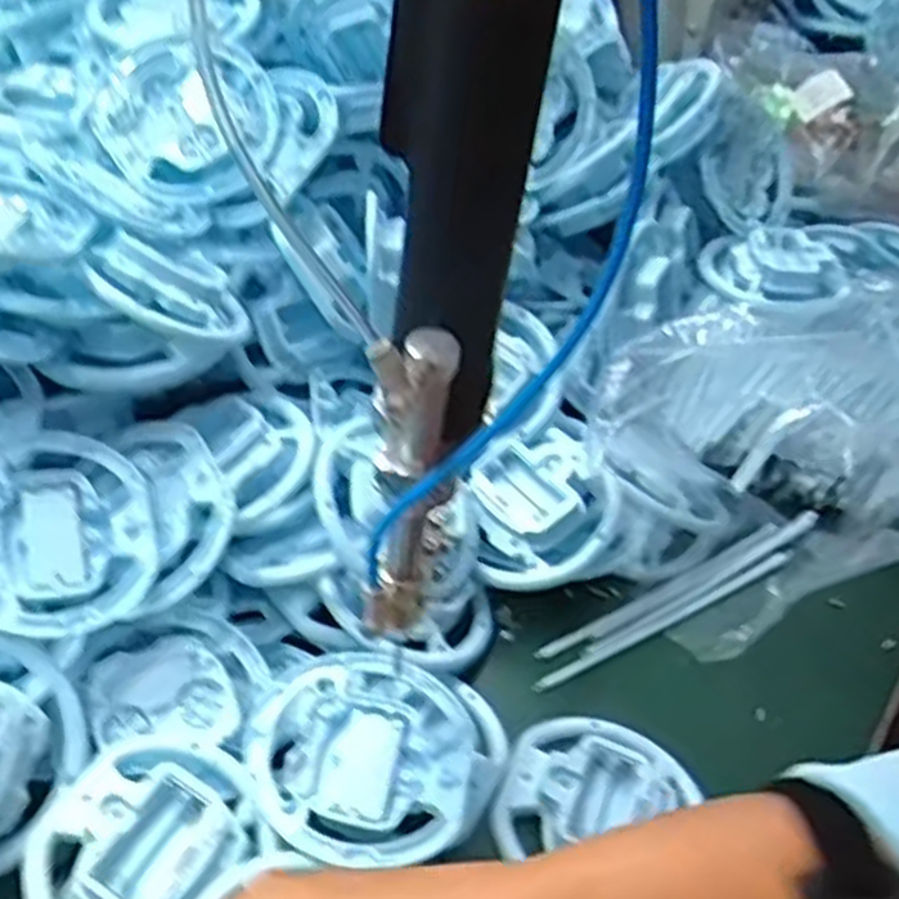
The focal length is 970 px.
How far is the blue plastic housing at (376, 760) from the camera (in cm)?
45.3
